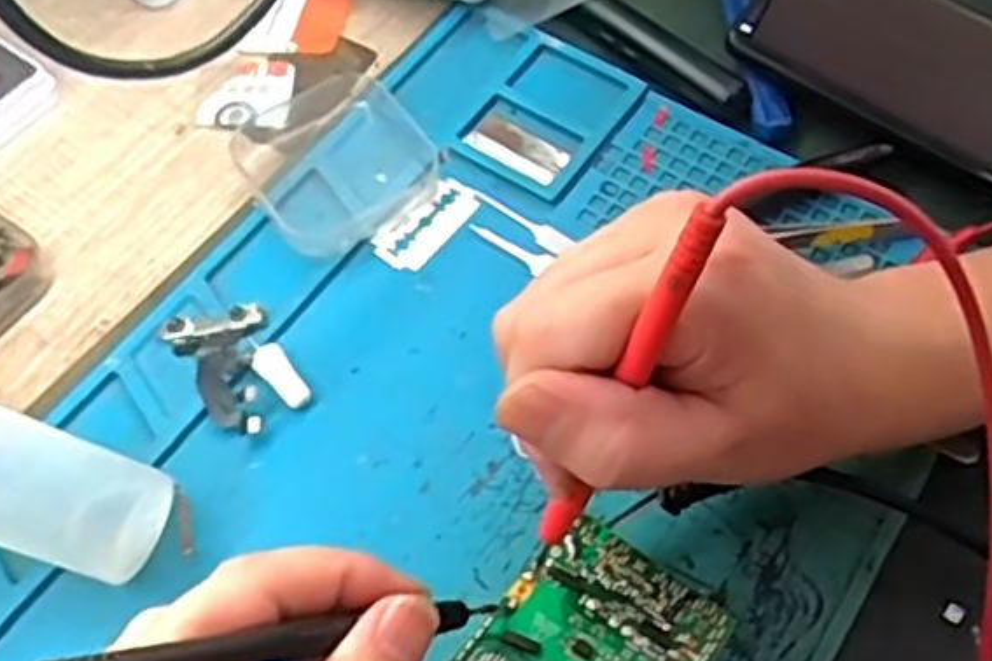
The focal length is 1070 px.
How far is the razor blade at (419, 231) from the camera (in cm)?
39.1
